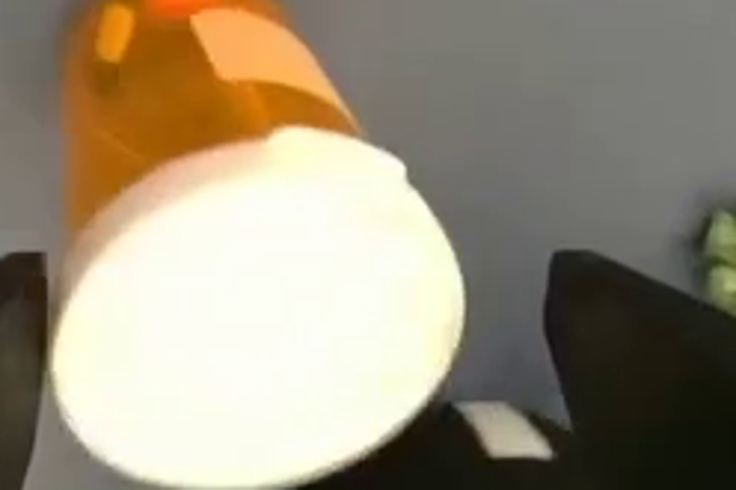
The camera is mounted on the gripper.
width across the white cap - 4.5 cm
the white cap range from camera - 10.2 cm
